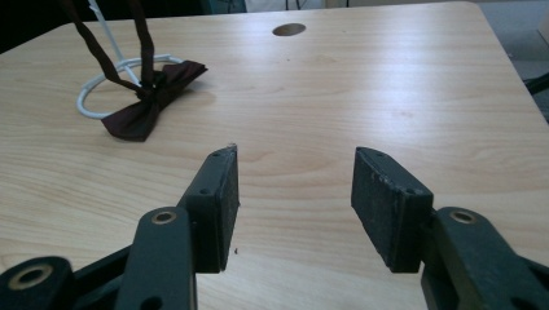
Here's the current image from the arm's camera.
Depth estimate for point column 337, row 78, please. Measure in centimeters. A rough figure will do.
about 30 cm
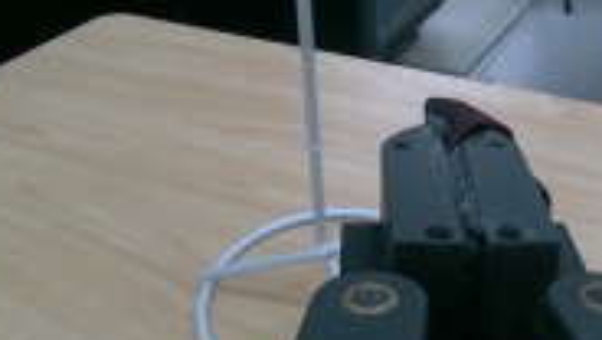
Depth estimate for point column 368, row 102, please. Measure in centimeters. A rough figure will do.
about 52 cm
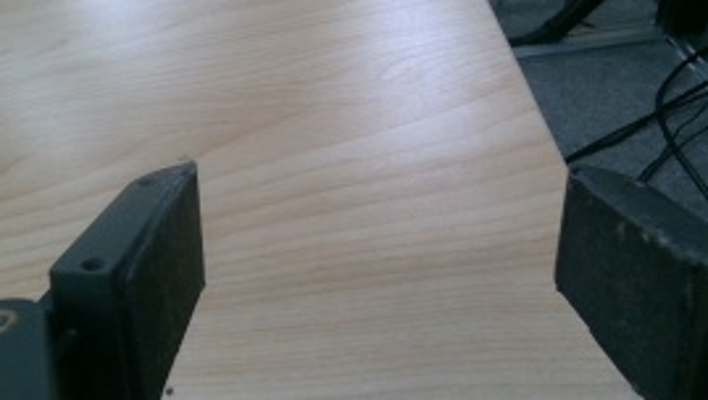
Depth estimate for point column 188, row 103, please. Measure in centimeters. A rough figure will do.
about 24 cm
